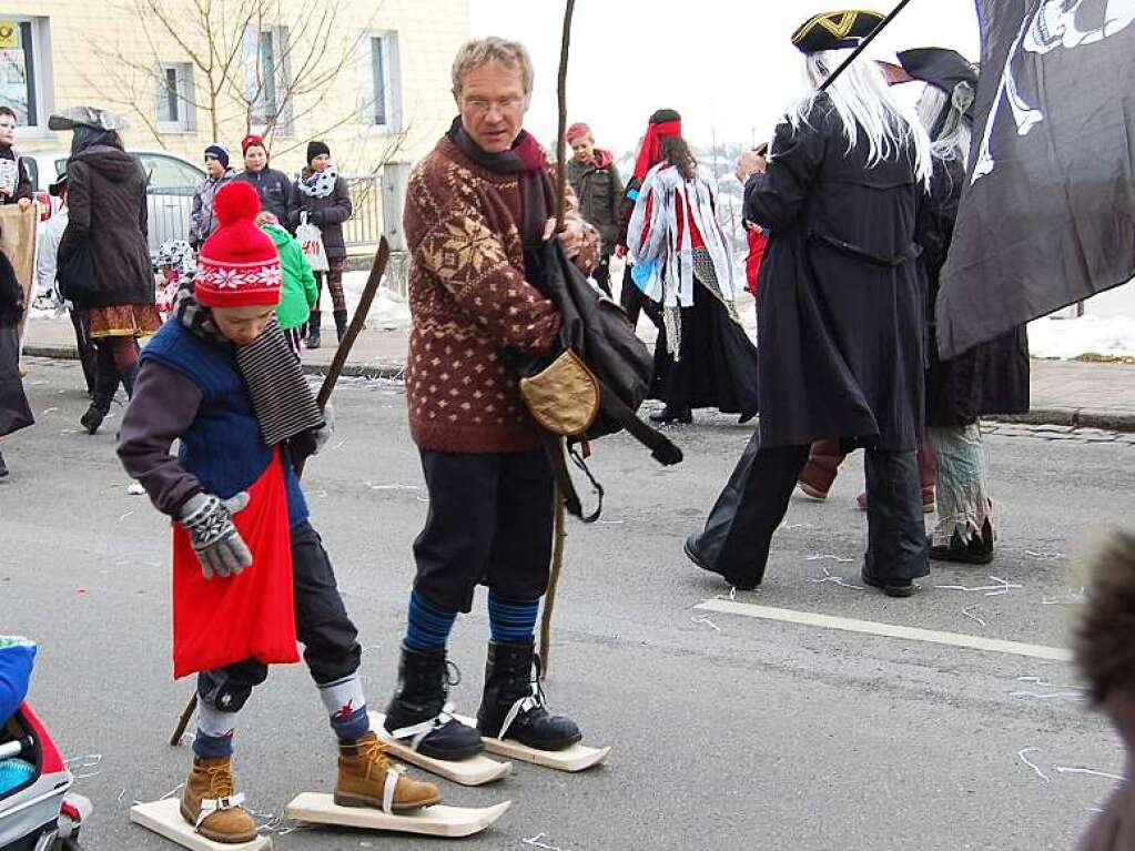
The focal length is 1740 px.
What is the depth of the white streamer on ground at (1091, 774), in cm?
463.7
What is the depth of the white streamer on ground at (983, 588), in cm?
658.6
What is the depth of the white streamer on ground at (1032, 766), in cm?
469.5
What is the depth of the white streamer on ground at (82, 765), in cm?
493.4
